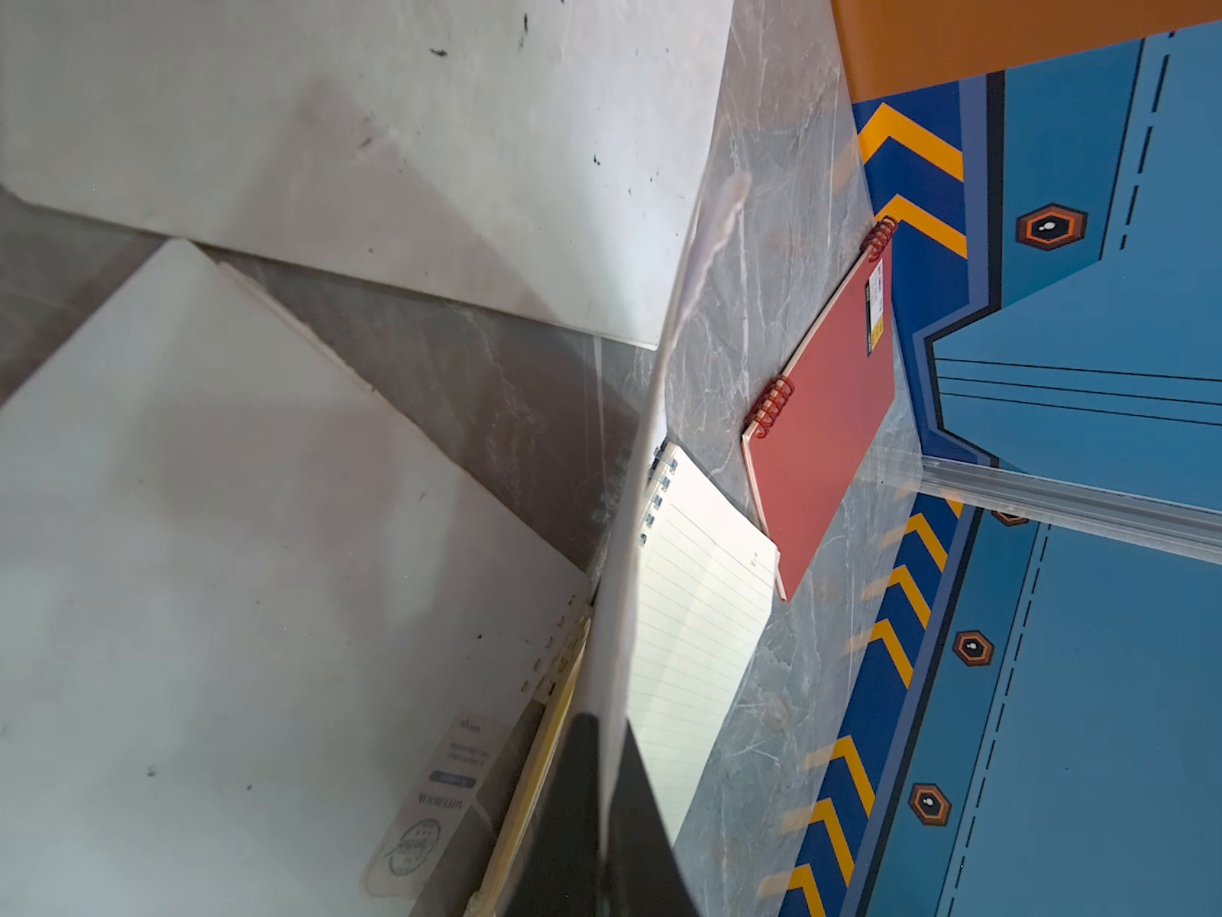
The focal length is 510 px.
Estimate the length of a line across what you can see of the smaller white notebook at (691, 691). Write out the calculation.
True span ≈ 24.0 cm
Endpoints: (676, 833), (715, 487)
Span in the image = sqrt((715 - 676)^2 + (833 - 487)^2) = 348 px
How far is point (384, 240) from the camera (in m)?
0.14
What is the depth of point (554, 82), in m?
0.17
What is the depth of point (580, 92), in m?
0.18
